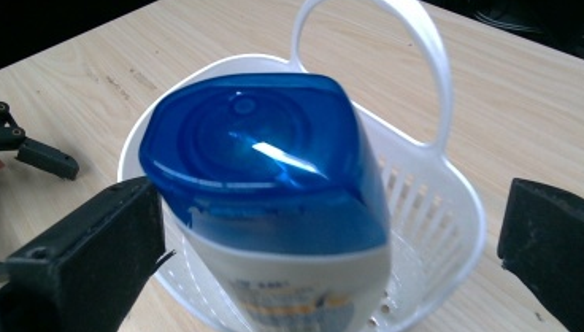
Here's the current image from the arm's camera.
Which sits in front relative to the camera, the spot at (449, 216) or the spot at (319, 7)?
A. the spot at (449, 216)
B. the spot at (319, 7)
A.
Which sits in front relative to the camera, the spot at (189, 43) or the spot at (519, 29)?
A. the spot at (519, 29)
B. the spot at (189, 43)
B.
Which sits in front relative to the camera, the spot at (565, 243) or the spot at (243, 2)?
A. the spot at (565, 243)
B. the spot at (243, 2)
A.
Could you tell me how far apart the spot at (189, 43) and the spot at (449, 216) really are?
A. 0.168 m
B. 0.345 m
B.
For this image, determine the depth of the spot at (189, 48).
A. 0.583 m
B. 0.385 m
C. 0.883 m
B.
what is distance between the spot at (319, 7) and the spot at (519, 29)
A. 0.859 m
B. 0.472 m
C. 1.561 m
C.
